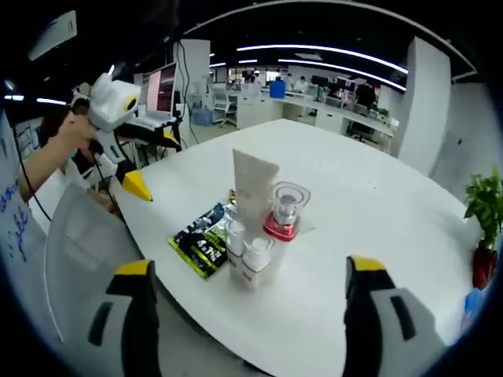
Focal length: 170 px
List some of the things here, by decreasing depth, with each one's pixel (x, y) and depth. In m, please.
computer monitor: [322, 82], 3.692 m
white office chair: [222, 103], 3.088 m
white office chair: [332, 101], 2.715 m
white office chair: [357, 108], 2.575 m
blue box: [277, 89], 2.509 m
computer monitor: [161, 82], 0.542 m
black snack packet: [202, 244], 0.282 m
small white bottle: [236, 229], 0.175 m
small white bottle: [257, 256], 0.160 m
clear red bottle: [290, 199], 0.157 m

